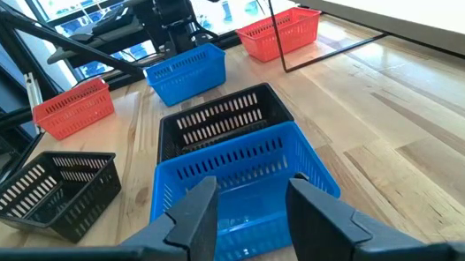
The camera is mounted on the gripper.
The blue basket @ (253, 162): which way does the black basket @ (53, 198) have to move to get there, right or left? right
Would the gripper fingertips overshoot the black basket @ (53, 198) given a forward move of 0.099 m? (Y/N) N
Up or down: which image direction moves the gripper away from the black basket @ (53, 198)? up
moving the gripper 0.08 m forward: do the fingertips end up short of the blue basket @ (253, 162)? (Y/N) Y
